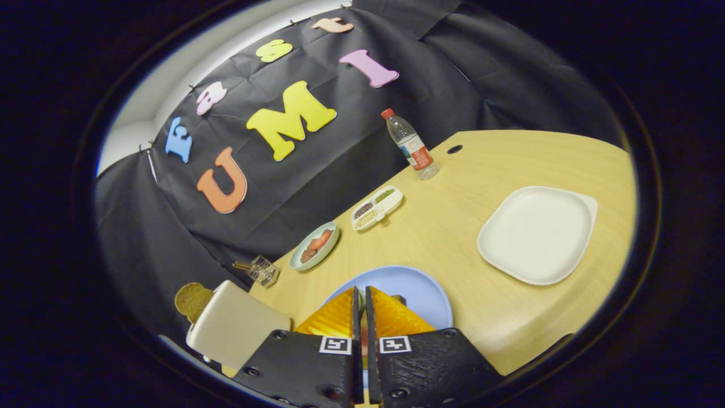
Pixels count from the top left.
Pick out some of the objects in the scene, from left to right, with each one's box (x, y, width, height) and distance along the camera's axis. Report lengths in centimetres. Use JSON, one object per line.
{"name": "yellow foam letter", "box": [246, 80, 91, 81], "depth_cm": 65.2}
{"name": "clear glass cup", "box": [247, 256, 33, 31], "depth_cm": 52.5}
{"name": "blue plate", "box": [323, 265, 130, 65], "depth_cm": 17.4}
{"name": "white divided dish", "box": [351, 185, 52, 46], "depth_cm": 47.1}
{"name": "plastic bottle", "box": [381, 109, 58, 71], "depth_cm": 41.4}

